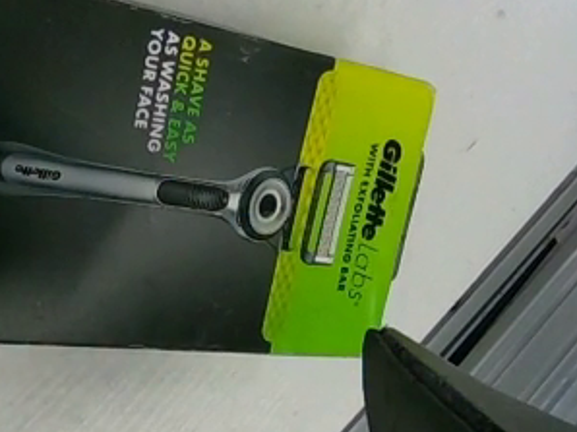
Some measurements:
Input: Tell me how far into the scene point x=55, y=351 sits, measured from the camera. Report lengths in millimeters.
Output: 264 millimeters
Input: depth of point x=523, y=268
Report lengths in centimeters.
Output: 39.9 centimeters
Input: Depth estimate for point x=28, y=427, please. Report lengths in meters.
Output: 0.264 meters
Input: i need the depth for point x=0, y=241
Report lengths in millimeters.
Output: 192 millimeters
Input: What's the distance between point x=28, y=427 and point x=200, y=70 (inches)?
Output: 5.7 inches
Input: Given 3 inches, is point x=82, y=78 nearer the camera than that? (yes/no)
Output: no
